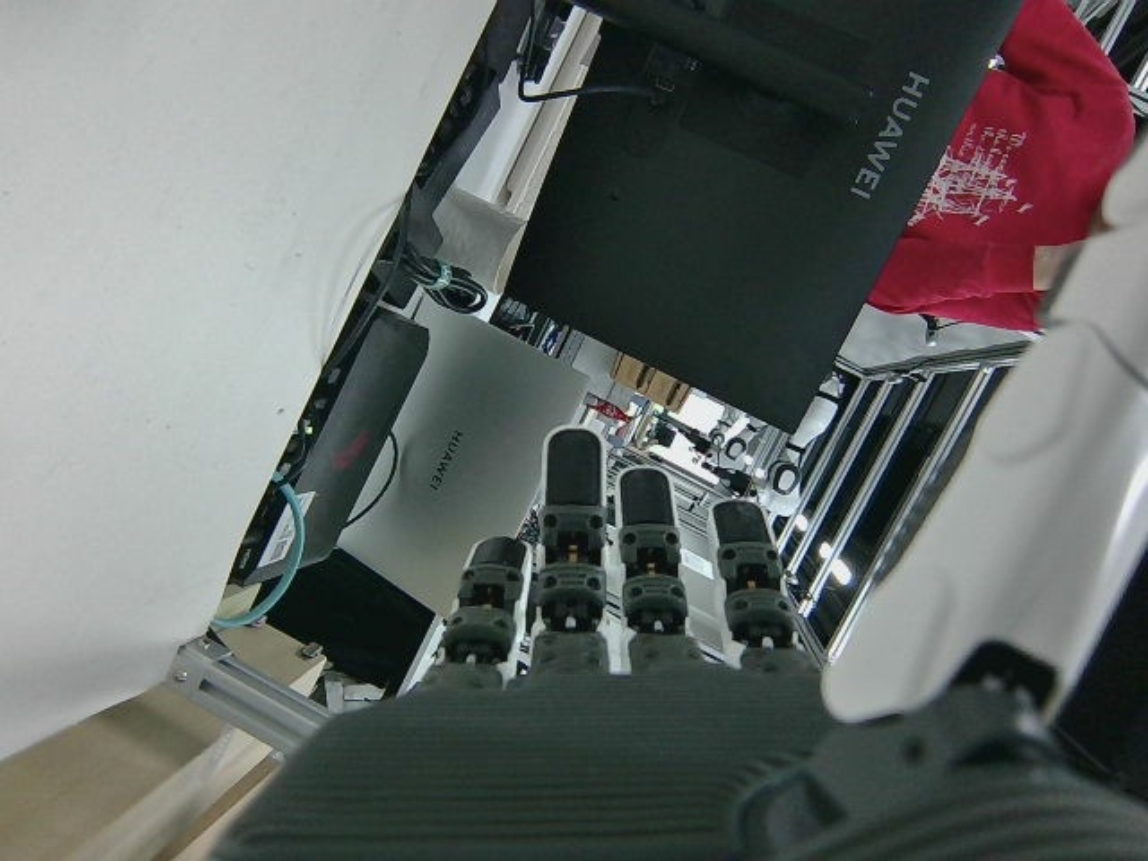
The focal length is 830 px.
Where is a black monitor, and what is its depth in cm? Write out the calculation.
Pixel: (752, 200)
Edge pixels: (590, 66), (906, 217)
Size in pixels = √((906 − 590)² + (217 − 66)²) = 350 px
Physical size ≈ 30.4 cm
Depth = focal length × physical size / size in pixels = 830 × 30.4 / 350 = 72.1 cm
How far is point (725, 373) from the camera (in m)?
0.756
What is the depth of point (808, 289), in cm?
72.1
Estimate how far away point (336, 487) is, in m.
0.776
